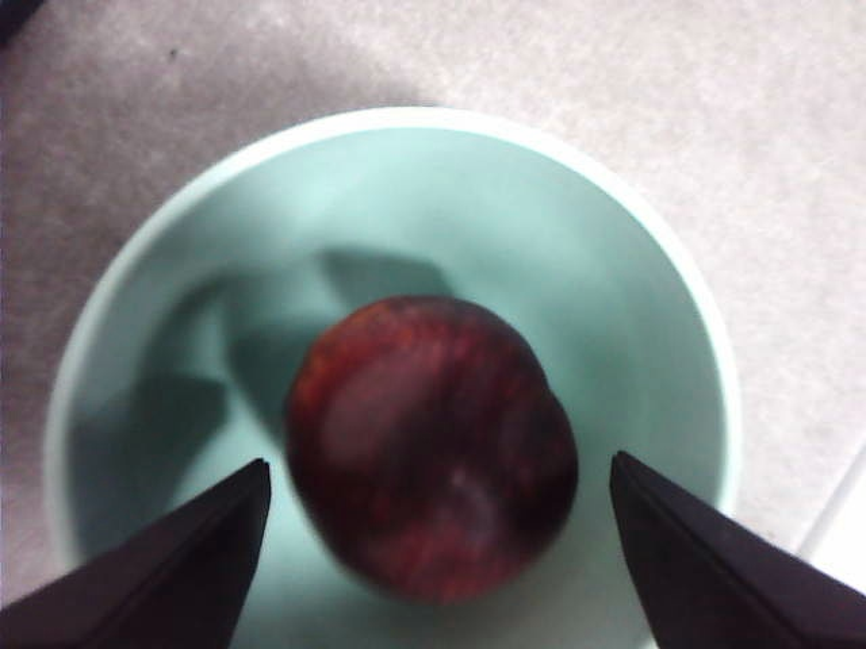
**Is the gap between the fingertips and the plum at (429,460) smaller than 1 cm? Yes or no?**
No.

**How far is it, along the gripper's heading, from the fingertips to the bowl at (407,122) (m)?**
0.006

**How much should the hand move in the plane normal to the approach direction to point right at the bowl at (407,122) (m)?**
left 0.007 and up 0.067

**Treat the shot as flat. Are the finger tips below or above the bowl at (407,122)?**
Below.

